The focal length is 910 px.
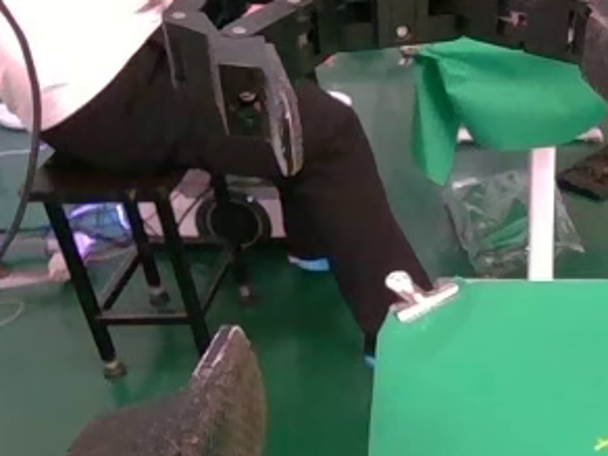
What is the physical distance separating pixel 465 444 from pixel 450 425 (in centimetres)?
2.7

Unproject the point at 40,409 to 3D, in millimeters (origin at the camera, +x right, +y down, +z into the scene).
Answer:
(-540, 385, 2032)

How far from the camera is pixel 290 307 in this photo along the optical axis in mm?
2281

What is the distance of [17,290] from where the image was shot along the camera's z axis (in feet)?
8.063

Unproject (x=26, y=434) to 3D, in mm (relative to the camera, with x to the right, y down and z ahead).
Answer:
(-552, 423, 1967)

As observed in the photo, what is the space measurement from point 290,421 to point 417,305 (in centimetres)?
103.6

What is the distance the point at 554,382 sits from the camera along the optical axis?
2.598 ft

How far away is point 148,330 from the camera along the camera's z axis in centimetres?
223.4

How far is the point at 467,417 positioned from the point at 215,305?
5.310 feet

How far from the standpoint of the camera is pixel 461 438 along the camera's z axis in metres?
0.744

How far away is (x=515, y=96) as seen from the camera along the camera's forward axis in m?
1.607

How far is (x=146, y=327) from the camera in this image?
2.237 m

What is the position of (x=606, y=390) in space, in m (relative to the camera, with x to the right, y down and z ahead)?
(0.268, 0.144, 0.770)

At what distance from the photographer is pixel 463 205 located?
2.586 metres

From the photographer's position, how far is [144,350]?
7.071ft
